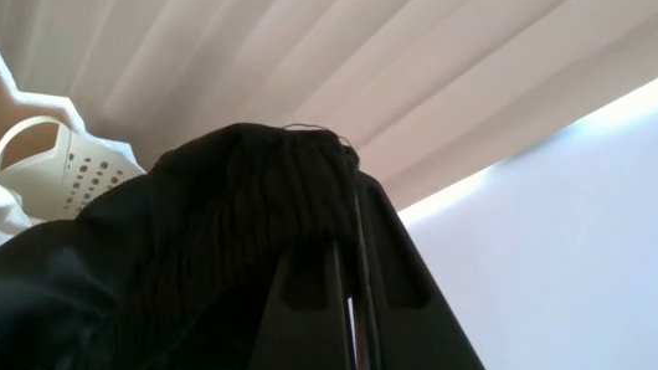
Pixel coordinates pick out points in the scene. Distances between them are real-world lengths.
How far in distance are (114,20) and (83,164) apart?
35.6 cm

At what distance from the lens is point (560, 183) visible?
86.3 cm

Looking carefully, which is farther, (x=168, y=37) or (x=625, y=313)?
(x=168, y=37)

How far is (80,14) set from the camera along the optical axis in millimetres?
946

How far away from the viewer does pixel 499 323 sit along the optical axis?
2.526ft

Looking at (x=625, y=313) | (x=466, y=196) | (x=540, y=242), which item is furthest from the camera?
(x=466, y=196)

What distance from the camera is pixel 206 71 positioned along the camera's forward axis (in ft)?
3.20

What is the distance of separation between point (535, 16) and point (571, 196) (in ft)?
1.16

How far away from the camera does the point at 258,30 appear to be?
86.7 cm

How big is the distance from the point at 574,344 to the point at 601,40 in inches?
21.65

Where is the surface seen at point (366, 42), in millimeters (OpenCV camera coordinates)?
(79, -295, 848)

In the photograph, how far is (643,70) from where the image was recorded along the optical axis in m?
0.79

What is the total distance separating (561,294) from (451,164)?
0.43m

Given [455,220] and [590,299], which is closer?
[590,299]

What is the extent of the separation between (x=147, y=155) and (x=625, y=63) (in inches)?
48.78

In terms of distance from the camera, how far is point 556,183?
0.87m

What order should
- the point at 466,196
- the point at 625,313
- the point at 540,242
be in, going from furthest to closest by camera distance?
the point at 466,196
the point at 540,242
the point at 625,313

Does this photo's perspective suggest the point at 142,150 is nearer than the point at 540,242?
No

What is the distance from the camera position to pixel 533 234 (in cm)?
83.7

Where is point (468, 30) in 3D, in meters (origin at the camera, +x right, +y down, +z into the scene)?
(0.268, -0.297, 0.794)

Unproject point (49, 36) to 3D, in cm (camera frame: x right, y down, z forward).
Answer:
(-70.2, -37.3, 97.9)

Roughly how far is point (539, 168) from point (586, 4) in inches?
13.56

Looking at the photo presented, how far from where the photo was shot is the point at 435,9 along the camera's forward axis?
0.77 meters
